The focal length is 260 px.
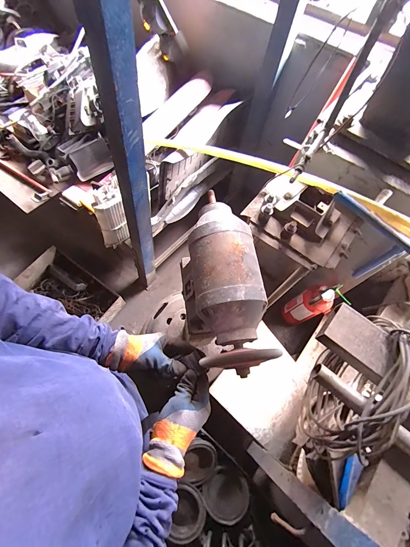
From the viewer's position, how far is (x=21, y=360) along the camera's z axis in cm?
30.6

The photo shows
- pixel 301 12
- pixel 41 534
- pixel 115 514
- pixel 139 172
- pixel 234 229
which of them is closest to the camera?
pixel 41 534

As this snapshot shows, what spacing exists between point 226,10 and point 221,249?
139.7 centimetres

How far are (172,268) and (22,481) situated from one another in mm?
1386

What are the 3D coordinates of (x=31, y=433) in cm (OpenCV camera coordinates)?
(-17.0, 15.6, 25.1)

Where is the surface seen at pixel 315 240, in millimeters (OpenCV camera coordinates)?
(346, -107, 854)

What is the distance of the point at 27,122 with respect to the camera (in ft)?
4.73

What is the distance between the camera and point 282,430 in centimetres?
128.0

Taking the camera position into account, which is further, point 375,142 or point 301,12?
point 301,12

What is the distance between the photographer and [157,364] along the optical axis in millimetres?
456

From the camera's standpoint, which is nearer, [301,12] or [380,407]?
[380,407]

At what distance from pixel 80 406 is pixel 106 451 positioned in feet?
0.21

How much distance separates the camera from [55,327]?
0.40 metres

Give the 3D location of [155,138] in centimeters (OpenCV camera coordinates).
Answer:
(-24.8, -67.1, 127.6)

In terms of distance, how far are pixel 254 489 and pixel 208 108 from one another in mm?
1847

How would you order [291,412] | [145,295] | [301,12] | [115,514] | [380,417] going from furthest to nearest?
[145,295] > [291,412] > [301,12] > [380,417] > [115,514]

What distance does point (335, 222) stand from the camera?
2.878 ft

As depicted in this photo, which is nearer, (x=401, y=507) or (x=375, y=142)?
(x=401, y=507)

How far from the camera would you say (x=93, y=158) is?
1.46 m

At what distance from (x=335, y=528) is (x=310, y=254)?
631 millimetres

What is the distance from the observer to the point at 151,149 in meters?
1.28

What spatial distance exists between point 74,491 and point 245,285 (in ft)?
1.08

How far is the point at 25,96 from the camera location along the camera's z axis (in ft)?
5.31
